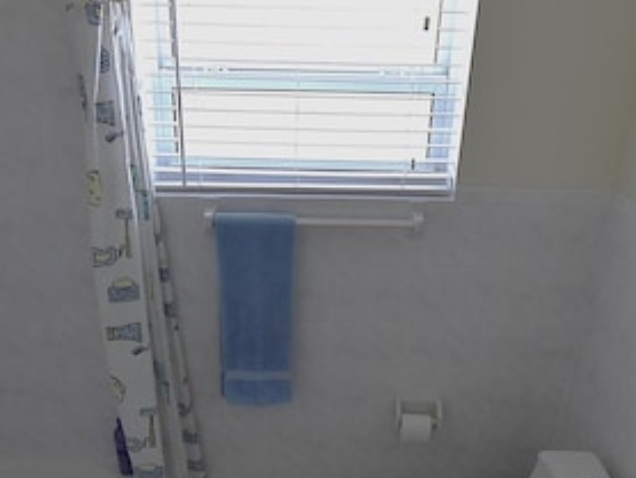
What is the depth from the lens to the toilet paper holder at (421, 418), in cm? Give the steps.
Opposite edges: (395, 420), (441, 420)
Physical size parallel to the image plane ≈ 14.4 cm
Size in pixels = 441 - 395 = 46 px
Focal length ≈ 670 px
Depth = focal length * physical size / size in pixels = 670 * 14.4 / 46 = 209.7 cm
